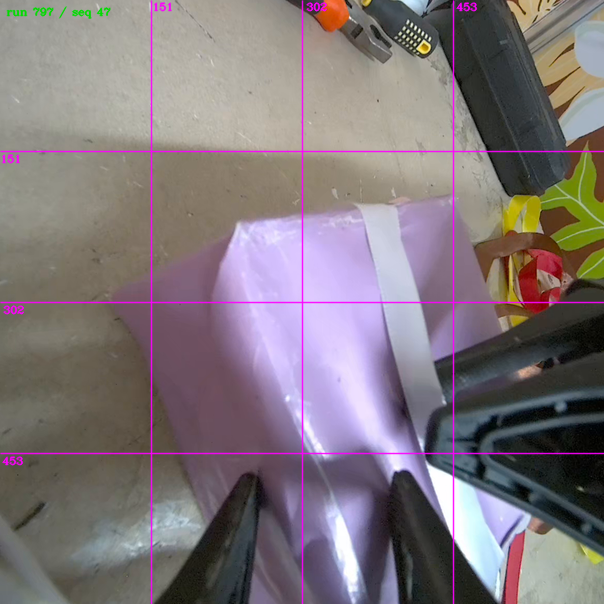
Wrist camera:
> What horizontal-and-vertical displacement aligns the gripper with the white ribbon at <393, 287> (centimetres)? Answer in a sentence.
Go 2.1 cm to the right and 4.0 cm up.
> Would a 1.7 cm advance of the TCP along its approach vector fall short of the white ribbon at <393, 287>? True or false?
True
